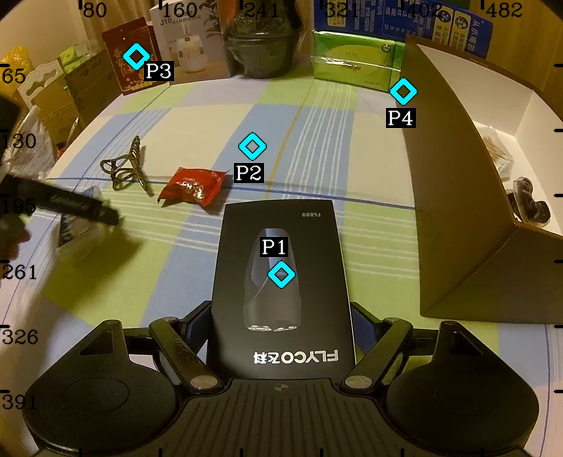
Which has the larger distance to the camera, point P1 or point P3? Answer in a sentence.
Of point P1 and point P3, the one with the larger depth is point P3.
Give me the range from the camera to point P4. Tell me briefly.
Measured from the camera, point P4 is 11.7 inches away.
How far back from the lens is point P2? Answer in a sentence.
The estimated depth of point P2 from the camera is 11.7 inches.
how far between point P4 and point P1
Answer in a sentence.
The actual distance between point P4 and point P1 is close to 13.1 inches.
